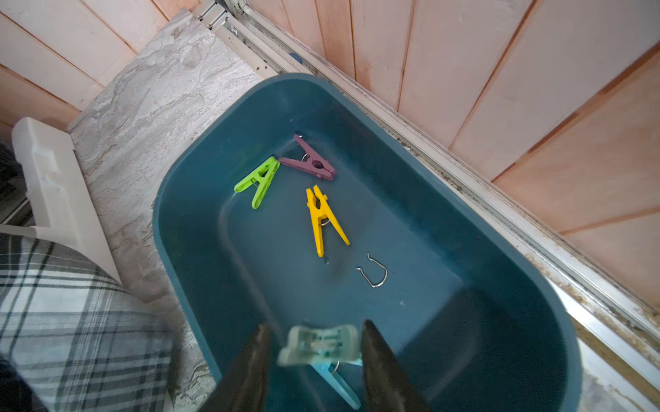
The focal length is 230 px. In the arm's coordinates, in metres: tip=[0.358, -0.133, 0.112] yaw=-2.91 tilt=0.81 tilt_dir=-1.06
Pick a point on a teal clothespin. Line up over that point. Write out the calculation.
Teal clothespin: pixel (338, 386)
Spot straight below the gripper: (350, 309)
Error right in the image ≈ -0.010 m
Error up in the image ≈ -0.049 m
Image right, in the arm's axes = (cos(yaw), sin(yaw)) = (cos(-2.91), sin(-2.91)) = (-0.973, -0.230)
Image up, in the arm's axes = (-sin(yaw), cos(yaw)) = (0.230, -0.973)
Move = error right · image right + error up · image up = -0.010 · (-0.973, -0.230) + (-0.049) · (0.230, -0.973) = (-0.002, 0.050) m
Target = tip + move = (0.358, -0.133) + (-0.002, 0.050) = (0.356, -0.083) m
Length of the move = √((-0.002)² + 0.050²) = 0.050 m
Lined up already (within 0.02 m)? 0.050 ≥ 0.02, so no
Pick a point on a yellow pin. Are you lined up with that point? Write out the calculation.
Yellow pin: pixel (319, 216)
Spot straight below the gripper: (350, 309)
Error right in the image ≈ -0.022 m
Error up in the image ≈ 0.069 m
Image right, in the arm's axes = (cos(yaw), sin(yaw)) = (cos(-2.91), sin(-2.91)) = (-0.973, -0.230)
Image up, in the arm's axes = (-sin(yaw), cos(yaw)) = (0.230, -0.973)
Move = error right · image right + error up · image up = -0.022 · (-0.973, -0.230) + 0.069 · (0.230, -0.973) = (0.037, -0.062) m
Target = tip + move = (0.358, -0.133) + (0.037, -0.062) = (0.395, -0.195) m
Length of the move = √(0.037² + (-0.062)²) = 0.072 m
Lined up (within 0.02 m)? 0.072 ≥ 0.02, so no
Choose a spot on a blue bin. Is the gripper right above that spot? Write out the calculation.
Blue bin: pixel (411, 199)
Spot straight below the gripper: (350, 309)
Error right in the image ≈ 0.050 m
Error up in the image ≈ 0.071 m
Image right, in the arm's axes = (cos(yaw), sin(yaw)) = (cos(-2.91), sin(-2.91)) = (-0.973, -0.230)
Image up, in the arm's axes = (-sin(yaw), cos(yaw)) = (0.230, -0.973)
Move = error right · image right + error up · image up = 0.050 · (-0.973, -0.230) + 0.071 · (0.230, -0.973) = (-0.032, -0.081) m
Target = tip + move = (0.358, -0.133) + (-0.032, -0.081) = (0.326, -0.214) m
Length of the move = √((-0.032)² + (-0.081)²) = 0.087 m
Lined up (within 0.02 m)? 0.087 ≥ 0.02, so no
